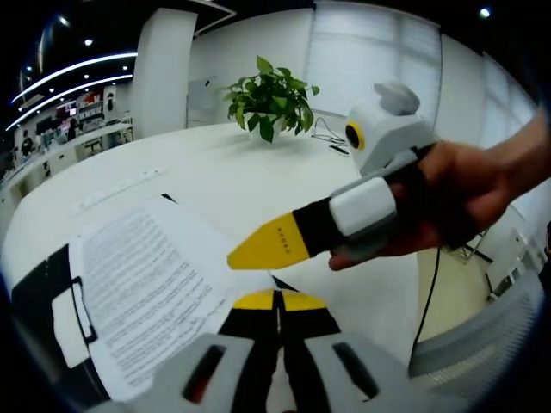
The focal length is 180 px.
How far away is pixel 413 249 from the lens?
0.112 metres

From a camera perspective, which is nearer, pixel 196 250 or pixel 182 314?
pixel 182 314

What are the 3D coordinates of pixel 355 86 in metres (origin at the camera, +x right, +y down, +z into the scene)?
(0.924, -1.418, 1.652)

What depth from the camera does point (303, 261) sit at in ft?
0.720

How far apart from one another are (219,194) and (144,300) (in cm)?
23.7

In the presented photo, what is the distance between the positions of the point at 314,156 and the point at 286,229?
1.996 feet

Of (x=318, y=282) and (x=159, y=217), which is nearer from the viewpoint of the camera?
(x=318, y=282)

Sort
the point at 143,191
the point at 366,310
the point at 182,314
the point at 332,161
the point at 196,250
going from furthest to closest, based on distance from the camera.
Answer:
the point at 332,161, the point at 143,191, the point at 196,250, the point at 366,310, the point at 182,314

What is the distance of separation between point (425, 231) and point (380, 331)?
0.118m

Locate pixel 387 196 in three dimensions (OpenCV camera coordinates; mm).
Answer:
(59, -5, 84)

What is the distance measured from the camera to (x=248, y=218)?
11.05 inches

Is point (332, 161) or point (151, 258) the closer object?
point (151, 258)

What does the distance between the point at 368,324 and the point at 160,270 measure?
0.234m

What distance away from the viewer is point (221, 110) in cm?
266.8

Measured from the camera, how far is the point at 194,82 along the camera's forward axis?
2.558 m

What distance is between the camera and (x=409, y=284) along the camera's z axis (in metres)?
0.190

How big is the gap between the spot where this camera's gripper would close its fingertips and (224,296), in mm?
73

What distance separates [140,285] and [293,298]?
16.4 cm

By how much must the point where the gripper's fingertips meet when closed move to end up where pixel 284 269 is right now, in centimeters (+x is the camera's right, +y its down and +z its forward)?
(0.5, 1.6, 9.0)

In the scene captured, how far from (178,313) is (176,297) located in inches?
0.73

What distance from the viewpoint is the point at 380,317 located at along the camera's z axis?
0.497 ft

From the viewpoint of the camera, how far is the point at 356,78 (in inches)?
62.92

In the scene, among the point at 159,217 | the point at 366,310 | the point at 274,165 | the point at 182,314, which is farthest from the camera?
the point at 274,165

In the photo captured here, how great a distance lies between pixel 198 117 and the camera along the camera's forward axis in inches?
116.31

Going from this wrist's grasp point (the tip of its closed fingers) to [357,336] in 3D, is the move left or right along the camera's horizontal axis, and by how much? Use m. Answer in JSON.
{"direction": "right", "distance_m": 0.029}

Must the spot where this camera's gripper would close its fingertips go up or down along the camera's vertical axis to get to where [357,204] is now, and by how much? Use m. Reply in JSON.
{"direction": "up", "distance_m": 0.060}

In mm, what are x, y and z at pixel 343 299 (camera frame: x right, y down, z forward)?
(74, 104, 175)
